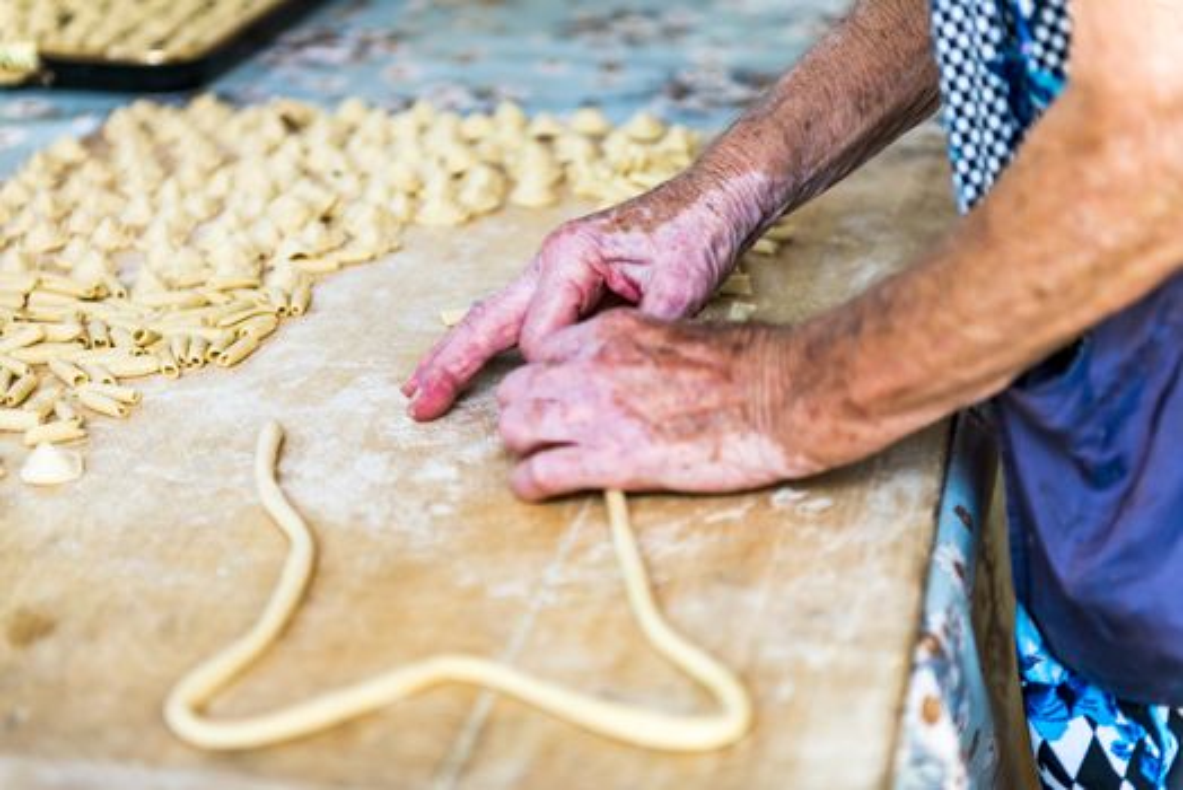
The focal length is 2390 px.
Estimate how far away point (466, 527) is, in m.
1.08
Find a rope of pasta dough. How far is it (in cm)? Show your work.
Position in the image: (445, 666)
Opposite edges: (197, 666), (743, 689)
Size in the image = sqrt((743 - 197)**2 + (689 - 666)**2) = 546 px
Actual size ~ 22.0 cm
Distance = focal length * actual size / size in the image = 2390 * 22.0 / 546 = 96.3 cm
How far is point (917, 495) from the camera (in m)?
1.10
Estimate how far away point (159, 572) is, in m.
1.07
